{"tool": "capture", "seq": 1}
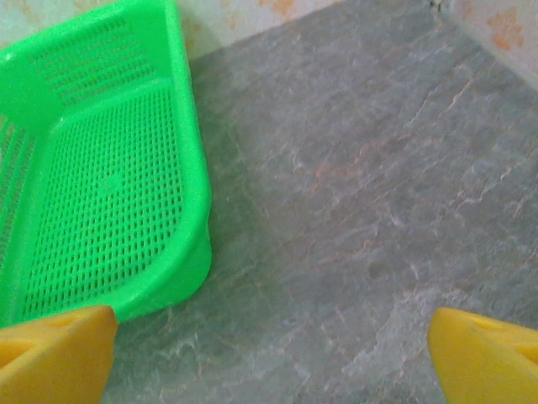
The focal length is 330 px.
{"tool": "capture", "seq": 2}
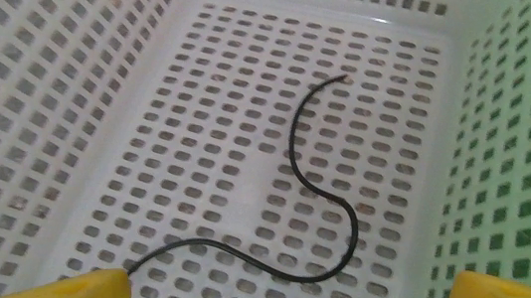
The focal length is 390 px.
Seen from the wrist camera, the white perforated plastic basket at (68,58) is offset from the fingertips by 0.120 m left.
